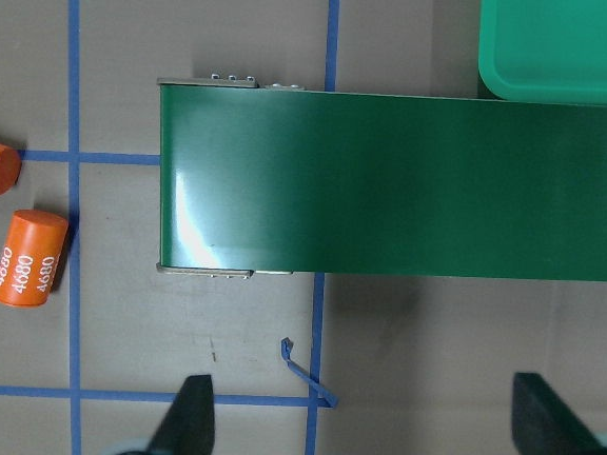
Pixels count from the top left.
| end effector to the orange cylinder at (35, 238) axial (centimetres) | 27 |
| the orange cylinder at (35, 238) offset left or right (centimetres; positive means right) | -27 |
